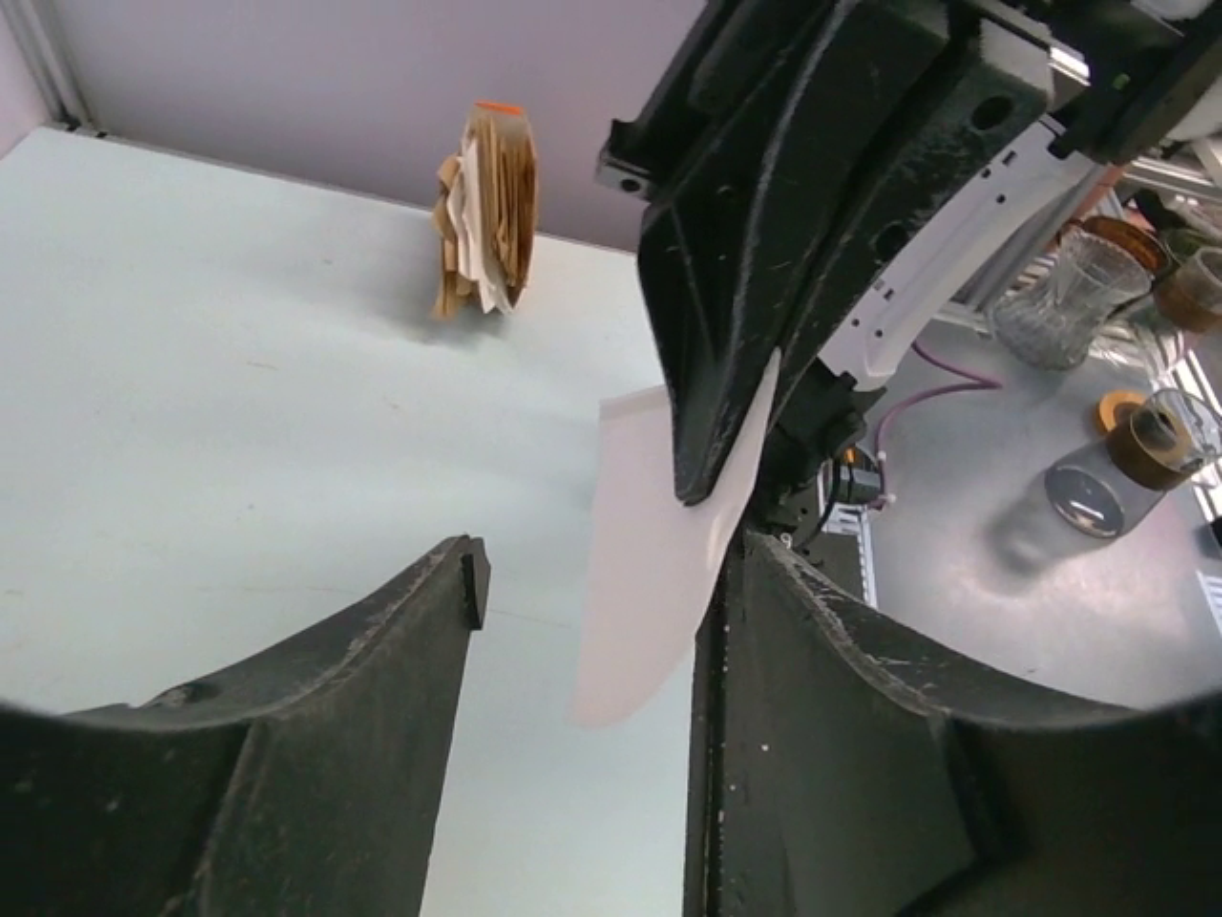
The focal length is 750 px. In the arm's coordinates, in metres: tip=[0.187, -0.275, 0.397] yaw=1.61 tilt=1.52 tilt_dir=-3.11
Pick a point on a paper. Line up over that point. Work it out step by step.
Paper: at (659, 549)
Going straight down, the gripper lands at: (510, 861)
Gap right in the picture ≈ 0.025 m
Gap up in the picture ≈ 0.038 m
Picture right, in the arm's axes = (cos(yaw), sin(yaw)) = (cos(1.61), sin(1.61)) = (-0.039, 0.999)
Picture up, in the arm's axes = (-sin(yaw), cos(yaw)) = (-0.999, -0.039)
Move = gap right · picture right + gap up · picture up = 0.025 · (-0.039, 0.999) + 0.038 · (-0.999, -0.039) = (-0.039, 0.023) m
Target = tip + move = (0.187, -0.275) + (-0.039, 0.023) = (0.148, -0.252) m
Length of the move = √((-0.039)² + 0.023²) = 0.045 m
Lined up already (within 0.02 m)? 0.045 ≥ 0.02, so no
